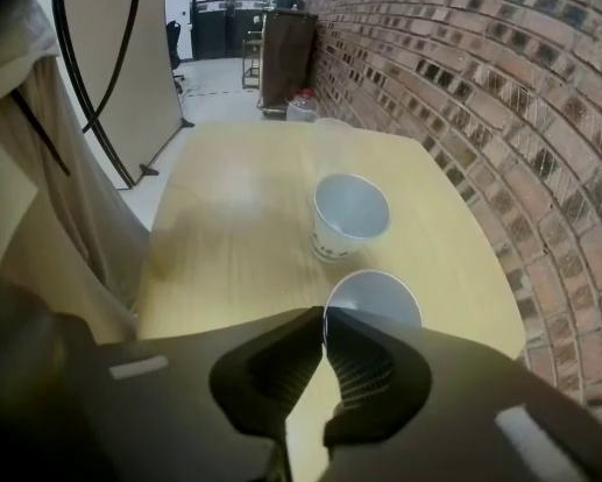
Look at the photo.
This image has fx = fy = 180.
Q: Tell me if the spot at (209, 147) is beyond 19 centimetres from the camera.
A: yes
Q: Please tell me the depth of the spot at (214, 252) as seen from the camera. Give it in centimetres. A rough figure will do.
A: roughly 21 centimetres
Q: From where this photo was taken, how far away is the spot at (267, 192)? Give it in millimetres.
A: roughly 256 millimetres
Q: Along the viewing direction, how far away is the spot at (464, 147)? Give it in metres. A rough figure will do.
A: roughly 0.28 metres
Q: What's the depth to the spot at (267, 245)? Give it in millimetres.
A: roughly 218 millimetres
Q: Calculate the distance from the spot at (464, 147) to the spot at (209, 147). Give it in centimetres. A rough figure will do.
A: roughly 57 centimetres
